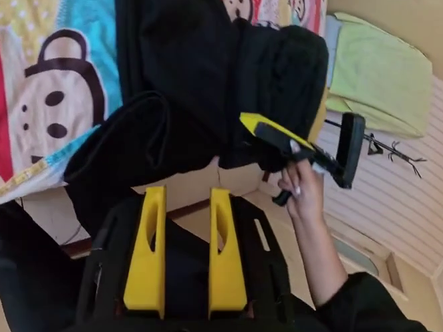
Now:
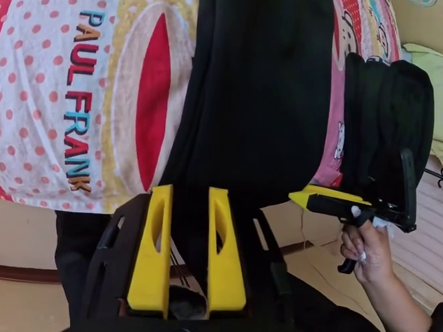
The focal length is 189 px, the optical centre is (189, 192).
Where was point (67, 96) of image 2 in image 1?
out of view
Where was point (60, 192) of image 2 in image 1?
out of view
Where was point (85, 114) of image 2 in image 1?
out of view
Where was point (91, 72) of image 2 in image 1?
out of view
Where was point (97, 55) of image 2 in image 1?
out of view
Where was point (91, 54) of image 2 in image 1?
out of view
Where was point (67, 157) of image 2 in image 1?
out of view
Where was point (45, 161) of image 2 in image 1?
out of view
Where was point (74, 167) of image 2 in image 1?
out of view
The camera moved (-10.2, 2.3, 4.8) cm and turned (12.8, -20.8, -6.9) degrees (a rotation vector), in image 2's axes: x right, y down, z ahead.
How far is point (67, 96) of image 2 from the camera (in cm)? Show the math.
In image 1: out of view, so can't triangulate
Estimated depth ≈ 12.1 cm
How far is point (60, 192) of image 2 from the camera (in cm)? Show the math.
In image 1: out of view, so can't triangulate
Estimated depth ≈ 16.2 cm
